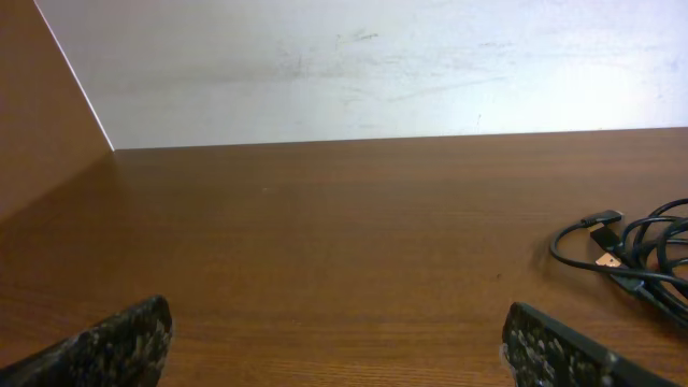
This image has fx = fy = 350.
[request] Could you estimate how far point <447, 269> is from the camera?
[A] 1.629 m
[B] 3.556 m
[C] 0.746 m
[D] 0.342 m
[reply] [D]
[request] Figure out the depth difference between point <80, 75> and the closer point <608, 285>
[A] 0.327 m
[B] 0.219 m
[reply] [A]
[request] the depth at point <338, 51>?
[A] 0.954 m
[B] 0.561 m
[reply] [B]
